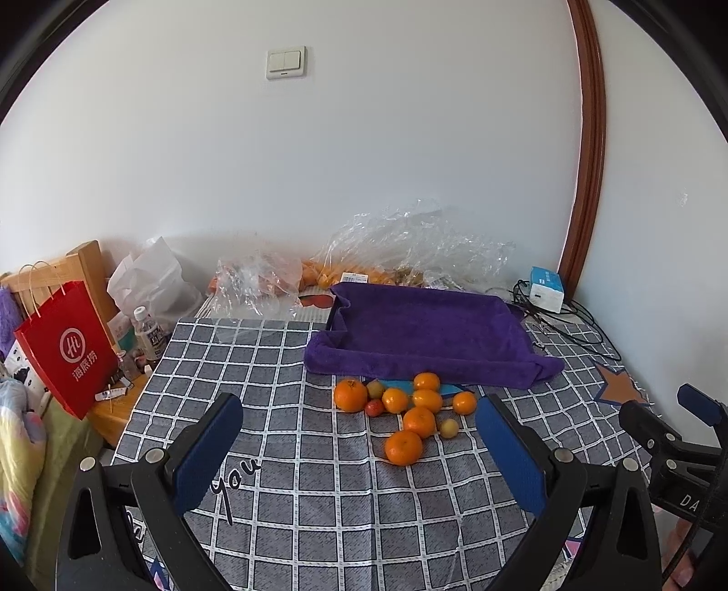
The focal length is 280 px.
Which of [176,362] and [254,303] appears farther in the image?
[254,303]

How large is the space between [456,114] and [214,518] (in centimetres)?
81.0

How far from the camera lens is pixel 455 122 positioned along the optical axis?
497mm

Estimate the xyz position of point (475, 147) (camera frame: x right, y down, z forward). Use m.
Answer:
(0.270, -0.393, 0.528)

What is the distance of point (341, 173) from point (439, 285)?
0.33 meters

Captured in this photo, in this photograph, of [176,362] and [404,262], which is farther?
[404,262]

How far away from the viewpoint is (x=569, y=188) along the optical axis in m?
0.56

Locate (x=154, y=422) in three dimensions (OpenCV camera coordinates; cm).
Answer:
(-27.3, 14.2, 27.7)

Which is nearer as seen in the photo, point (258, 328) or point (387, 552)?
point (387, 552)

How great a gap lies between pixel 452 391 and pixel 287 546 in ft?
0.96

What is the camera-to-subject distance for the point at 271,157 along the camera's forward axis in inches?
21.01

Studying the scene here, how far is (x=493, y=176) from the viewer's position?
564 mm

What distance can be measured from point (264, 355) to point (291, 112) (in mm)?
509

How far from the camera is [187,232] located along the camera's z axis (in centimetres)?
61.0

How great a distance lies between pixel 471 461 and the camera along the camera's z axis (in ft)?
0.89

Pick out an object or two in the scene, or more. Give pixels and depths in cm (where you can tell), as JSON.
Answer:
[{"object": "bottle", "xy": [148, 332], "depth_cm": 44.9}, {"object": "small red fruit", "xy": [375, 408], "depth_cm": 32.5}, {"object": "red paper bag", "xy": [68, 346]}]

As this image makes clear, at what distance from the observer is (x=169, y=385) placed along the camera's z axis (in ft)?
1.10

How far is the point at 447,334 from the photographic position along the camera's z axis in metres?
0.47
